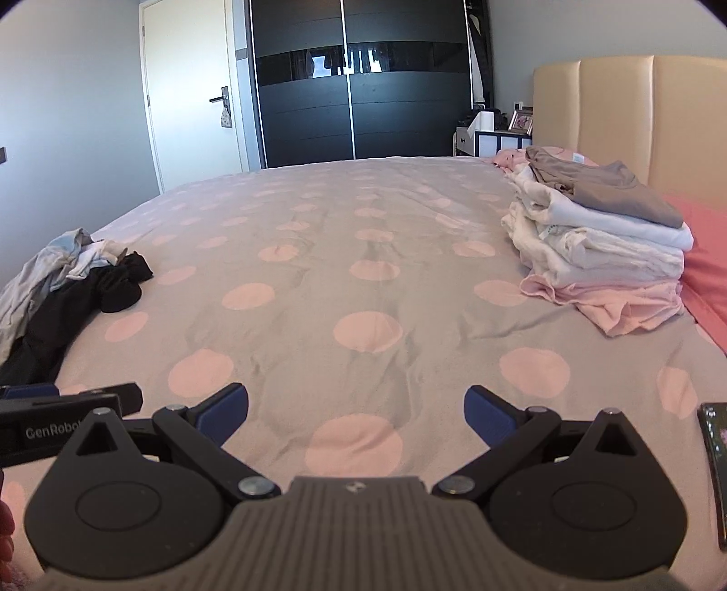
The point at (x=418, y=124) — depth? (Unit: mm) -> Approx. 2236 millimeters.
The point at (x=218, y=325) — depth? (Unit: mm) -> Approx. 389 millimeters.
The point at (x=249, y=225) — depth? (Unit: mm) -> Approx. 737 millimeters.
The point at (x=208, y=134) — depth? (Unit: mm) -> Approx. 2262 millimeters.
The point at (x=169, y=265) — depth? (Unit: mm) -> Approx. 575 millimeters.
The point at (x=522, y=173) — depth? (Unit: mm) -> Approx. 451 millimeters.
